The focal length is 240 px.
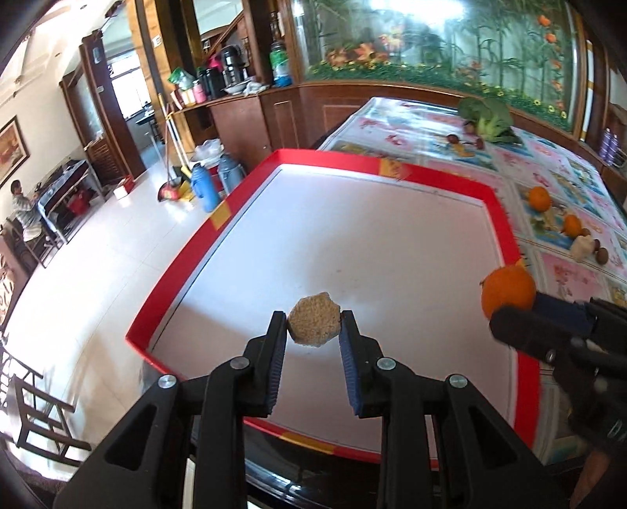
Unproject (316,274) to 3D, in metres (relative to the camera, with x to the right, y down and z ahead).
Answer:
(0.004, 0.012, 0.178)

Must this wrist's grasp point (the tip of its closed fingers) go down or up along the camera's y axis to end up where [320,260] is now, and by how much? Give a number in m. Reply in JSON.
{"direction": "up", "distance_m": 0.033}

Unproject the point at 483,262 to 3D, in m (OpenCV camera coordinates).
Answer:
(0.150, 0.004, 0.171)

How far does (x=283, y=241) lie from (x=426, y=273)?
0.121 m

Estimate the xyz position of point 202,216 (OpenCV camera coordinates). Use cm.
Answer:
(-80.3, -30.7, 163.7)

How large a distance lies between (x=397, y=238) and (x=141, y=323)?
0.214 meters

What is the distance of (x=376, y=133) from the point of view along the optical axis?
0.377 metres

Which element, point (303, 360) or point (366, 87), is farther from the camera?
point (366, 87)

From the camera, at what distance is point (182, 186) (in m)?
1.891

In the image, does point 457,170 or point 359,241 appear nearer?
point 359,241

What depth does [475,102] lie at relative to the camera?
1.091 ft

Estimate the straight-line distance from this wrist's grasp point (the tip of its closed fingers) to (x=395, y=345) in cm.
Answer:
5.6

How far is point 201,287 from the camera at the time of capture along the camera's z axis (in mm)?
178

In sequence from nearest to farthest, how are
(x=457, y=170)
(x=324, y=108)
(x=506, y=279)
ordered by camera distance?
(x=506, y=279) → (x=457, y=170) → (x=324, y=108)

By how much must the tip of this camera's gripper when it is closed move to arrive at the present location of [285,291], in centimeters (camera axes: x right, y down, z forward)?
(-1.7, -1.1, 3.9)

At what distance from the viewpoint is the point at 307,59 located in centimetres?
108.0

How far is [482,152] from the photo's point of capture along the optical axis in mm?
328

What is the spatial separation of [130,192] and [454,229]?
11.018ft

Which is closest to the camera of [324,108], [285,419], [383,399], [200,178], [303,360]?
[383,399]

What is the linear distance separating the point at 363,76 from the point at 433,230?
1322mm

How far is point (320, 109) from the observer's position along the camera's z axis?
49.64 inches

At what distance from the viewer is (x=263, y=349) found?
0.277ft

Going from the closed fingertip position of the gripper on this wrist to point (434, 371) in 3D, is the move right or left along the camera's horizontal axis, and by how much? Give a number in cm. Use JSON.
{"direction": "right", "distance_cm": 7.5}

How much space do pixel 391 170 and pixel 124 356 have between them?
55.65 inches

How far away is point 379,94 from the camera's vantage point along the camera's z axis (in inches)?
41.65

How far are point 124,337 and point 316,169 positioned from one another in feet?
4.547

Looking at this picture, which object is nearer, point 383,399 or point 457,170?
point 383,399
